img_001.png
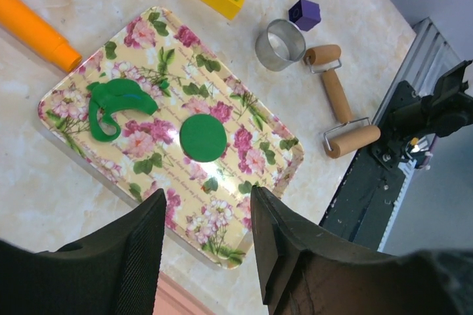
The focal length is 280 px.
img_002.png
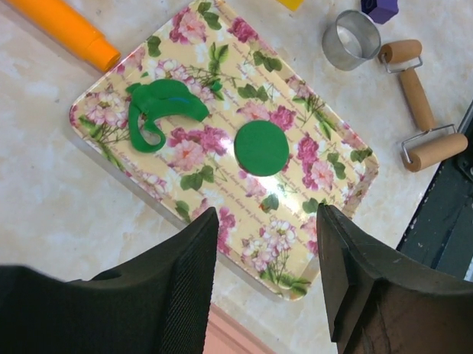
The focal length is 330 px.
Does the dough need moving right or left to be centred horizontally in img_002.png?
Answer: Right
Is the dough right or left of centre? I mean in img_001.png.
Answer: Left
